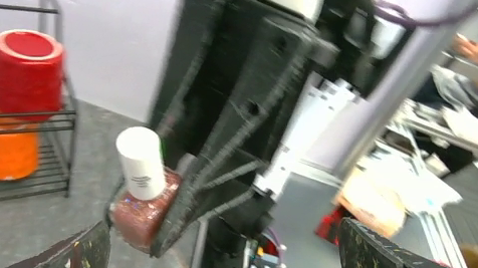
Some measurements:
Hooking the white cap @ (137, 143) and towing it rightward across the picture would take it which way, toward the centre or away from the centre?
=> toward the centre
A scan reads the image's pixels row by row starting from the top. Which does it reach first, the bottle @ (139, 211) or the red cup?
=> the red cup
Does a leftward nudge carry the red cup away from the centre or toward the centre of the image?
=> away from the centre
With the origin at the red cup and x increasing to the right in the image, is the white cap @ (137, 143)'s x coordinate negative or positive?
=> positive
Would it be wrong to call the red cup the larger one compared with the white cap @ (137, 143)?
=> no
